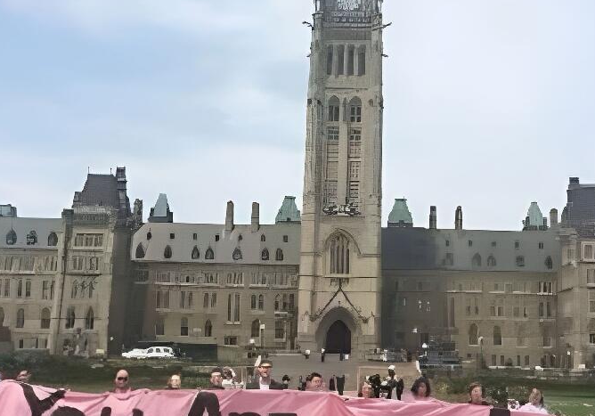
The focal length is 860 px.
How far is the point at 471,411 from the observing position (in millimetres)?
15196

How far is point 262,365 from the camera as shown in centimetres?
1752

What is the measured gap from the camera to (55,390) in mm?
15875

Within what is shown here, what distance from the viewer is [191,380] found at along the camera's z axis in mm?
50739

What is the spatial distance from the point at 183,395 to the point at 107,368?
1943 inches

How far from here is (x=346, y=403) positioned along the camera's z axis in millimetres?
15590

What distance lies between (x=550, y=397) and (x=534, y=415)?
35.6 m

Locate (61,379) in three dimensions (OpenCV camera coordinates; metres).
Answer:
(-14.96, 10.90, 55.05)

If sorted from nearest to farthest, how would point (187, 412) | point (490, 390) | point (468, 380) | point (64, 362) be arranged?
point (187, 412)
point (490, 390)
point (468, 380)
point (64, 362)

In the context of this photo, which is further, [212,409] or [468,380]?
[468,380]

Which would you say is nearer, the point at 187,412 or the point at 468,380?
the point at 187,412

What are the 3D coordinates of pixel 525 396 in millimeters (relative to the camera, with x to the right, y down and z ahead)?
(10905, 9026, 40345)

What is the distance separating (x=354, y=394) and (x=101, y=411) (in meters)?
30.8

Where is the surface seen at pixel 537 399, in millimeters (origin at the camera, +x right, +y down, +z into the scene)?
(4931, 3940, 17353)

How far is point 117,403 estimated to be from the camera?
1563 cm

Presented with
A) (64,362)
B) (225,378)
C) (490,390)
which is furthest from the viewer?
(64,362)

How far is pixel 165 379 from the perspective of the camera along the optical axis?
56590 mm

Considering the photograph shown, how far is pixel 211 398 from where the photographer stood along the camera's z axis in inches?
614

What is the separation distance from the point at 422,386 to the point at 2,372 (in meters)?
9.02

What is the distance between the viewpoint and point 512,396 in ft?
125

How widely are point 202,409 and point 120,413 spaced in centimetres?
146

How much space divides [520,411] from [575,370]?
67.5m

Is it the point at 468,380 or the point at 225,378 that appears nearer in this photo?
the point at 225,378
